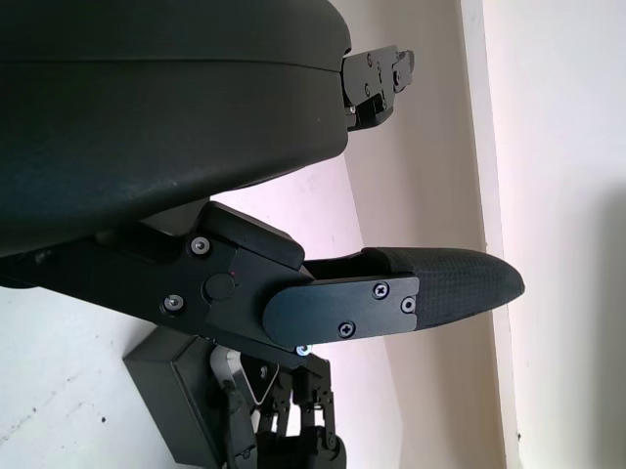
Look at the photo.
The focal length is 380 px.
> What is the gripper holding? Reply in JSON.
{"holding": null}
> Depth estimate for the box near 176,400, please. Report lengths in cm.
The photo places the box near 176,400 at a depth of 19.3 centimeters.
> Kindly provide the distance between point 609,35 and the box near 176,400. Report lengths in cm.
Point 609,35 and the box near 176,400 sit about 45.7 centimeters from each other.
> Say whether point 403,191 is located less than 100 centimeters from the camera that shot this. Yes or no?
Yes.
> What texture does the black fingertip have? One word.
Textured
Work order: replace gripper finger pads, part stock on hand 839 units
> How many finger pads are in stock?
839 units
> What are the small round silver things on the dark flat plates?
They are screws.
